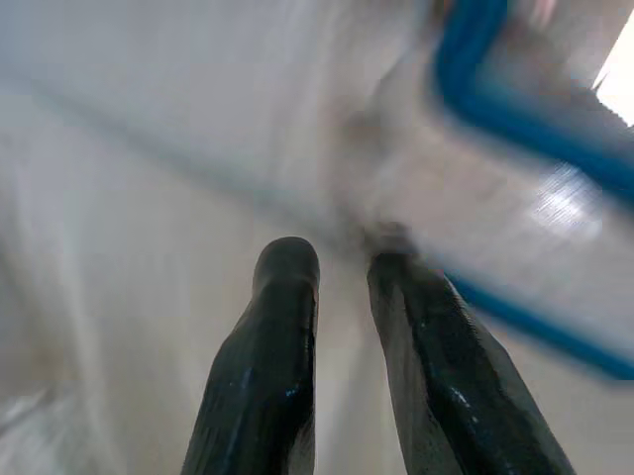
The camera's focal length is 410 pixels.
### So how much further back is point (40, 402) than point (400, 286), then? Answer in a sentence.
That's about 82.7 centimetres.

### So how much further back is point (58, 428) than point (451, 292), then? Answer in a sentence.
That's about 80.2 centimetres.

### how far apart point (58, 428) and point (451, 292)
Tell me briefly.
Roughly 108.6 centimetres.

